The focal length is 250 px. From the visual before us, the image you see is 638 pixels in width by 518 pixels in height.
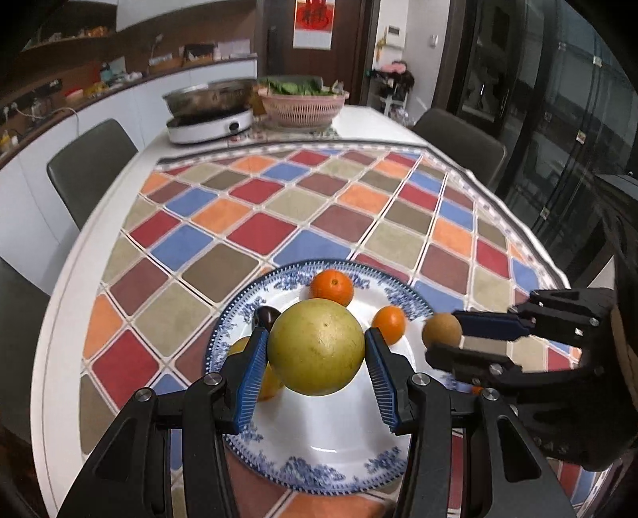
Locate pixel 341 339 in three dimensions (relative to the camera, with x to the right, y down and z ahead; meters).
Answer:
(0.010, 0.027, 0.096)

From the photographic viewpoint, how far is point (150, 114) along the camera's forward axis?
1.14 metres

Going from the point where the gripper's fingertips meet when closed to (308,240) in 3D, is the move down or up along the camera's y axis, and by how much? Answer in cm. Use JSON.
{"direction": "up", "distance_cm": 7.1}

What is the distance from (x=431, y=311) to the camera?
0.22 metres

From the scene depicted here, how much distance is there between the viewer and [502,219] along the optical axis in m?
0.39

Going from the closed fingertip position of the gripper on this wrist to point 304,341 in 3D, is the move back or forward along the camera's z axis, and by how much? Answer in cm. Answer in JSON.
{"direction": "back", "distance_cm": 4.0}

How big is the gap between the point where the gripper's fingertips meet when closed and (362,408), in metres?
0.09

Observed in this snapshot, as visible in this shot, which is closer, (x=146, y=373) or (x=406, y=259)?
(x=146, y=373)

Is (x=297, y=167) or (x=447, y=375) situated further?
(x=297, y=167)

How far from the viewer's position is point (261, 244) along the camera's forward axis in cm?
28.5

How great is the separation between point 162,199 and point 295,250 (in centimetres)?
26.6

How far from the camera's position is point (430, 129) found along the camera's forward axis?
0.65 meters

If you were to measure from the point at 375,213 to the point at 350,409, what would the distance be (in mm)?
263

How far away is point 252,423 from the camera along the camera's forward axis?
153 mm

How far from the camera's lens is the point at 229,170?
0.41 m

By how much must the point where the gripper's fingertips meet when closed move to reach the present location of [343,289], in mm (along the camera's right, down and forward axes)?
(24, -19, 82)

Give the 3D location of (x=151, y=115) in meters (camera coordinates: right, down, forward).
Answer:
(-1.145, -1.078, 1.156)

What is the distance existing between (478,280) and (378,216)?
0.17 meters

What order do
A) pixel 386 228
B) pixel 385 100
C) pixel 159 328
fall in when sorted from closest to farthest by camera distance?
pixel 159 328
pixel 386 228
pixel 385 100

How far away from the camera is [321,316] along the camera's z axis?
10.0cm

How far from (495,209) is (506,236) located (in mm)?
94

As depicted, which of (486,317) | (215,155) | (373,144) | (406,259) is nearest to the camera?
(486,317)

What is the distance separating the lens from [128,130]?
100.1 centimetres

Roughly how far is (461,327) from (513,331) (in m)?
0.04

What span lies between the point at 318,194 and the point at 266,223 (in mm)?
102

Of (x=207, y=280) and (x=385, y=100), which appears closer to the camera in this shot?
(x=207, y=280)

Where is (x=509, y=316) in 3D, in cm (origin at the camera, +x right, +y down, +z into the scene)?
(11.5, 2.7, 11.1)
